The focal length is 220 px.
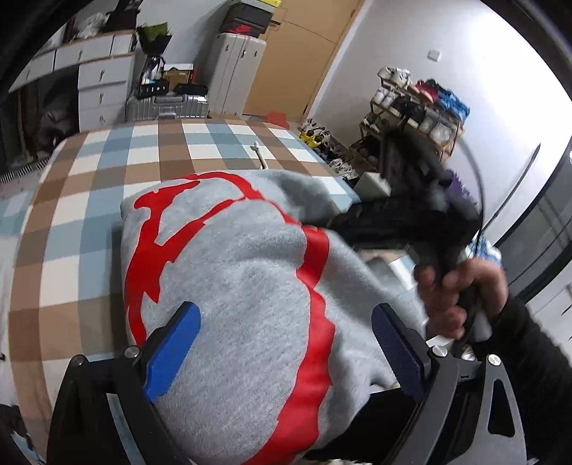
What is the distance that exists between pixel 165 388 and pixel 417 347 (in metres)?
0.10

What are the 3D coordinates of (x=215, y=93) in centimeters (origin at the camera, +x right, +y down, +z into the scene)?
(-41.5, -84.3, 110.4)

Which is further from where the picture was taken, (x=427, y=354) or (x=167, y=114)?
(x=167, y=114)

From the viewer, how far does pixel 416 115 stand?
3.483 ft

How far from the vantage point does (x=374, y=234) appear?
181mm

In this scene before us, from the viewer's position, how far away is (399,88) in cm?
111.3

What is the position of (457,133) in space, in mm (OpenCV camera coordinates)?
(976, -582, 895)

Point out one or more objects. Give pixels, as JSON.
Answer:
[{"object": "checked bedspread", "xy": [86, 201]}, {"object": "grey sweatshirt", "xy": [249, 287]}]

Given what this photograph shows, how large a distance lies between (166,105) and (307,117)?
1546 mm

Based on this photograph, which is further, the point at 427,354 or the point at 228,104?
the point at 228,104

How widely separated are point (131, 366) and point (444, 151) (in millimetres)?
1437

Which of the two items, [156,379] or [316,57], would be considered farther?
[316,57]

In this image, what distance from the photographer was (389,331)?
0.08 m

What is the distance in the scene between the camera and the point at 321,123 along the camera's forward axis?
2114 mm

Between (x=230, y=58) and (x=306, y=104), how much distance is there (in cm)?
112.7

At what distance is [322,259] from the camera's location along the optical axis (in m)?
0.16

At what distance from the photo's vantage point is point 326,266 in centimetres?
15.9

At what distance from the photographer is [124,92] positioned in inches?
31.56
